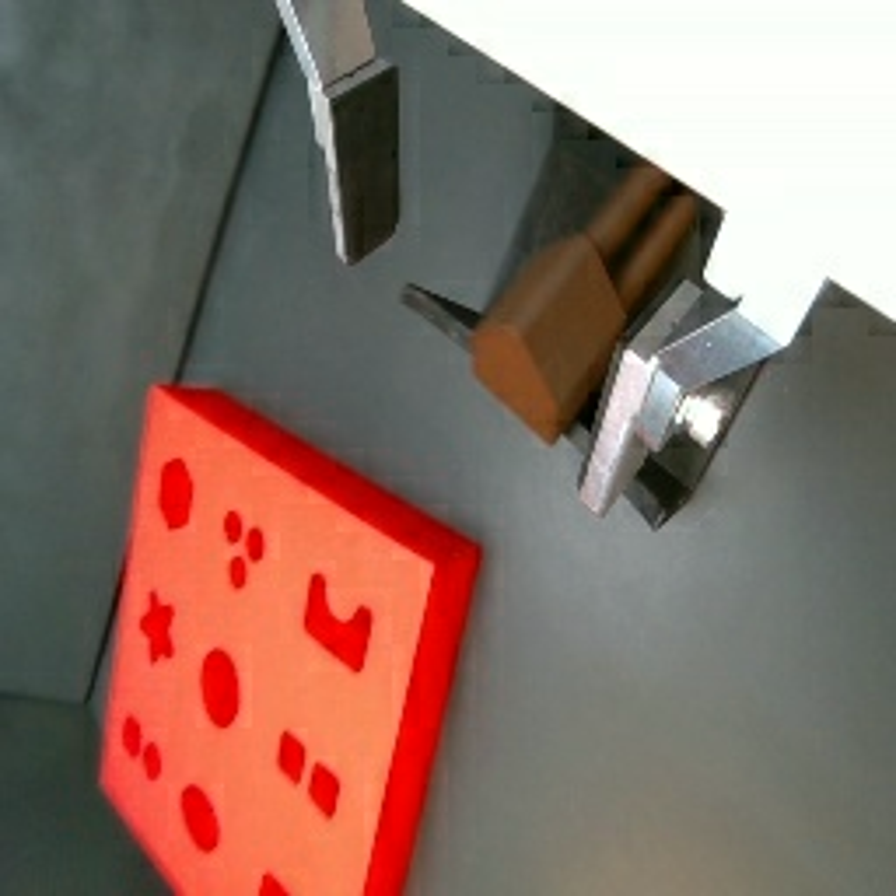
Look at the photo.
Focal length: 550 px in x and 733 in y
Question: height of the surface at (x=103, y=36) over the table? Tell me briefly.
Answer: It's 7.6 cm up.

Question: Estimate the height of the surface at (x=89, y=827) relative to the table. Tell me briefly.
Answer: Its height is 3.3 cm.

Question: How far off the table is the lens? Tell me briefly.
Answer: The camera is at 26.1 cm.

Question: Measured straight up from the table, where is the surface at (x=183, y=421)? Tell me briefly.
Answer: It's 4.9 cm up.

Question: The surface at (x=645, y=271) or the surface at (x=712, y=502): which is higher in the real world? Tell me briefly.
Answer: It's the surface at (x=645, y=271).

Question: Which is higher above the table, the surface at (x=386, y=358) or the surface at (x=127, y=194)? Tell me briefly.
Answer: It's the surface at (x=127, y=194).

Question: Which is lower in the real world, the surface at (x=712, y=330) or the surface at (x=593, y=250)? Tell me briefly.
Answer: The surface at (x=593, y=250) is lower.

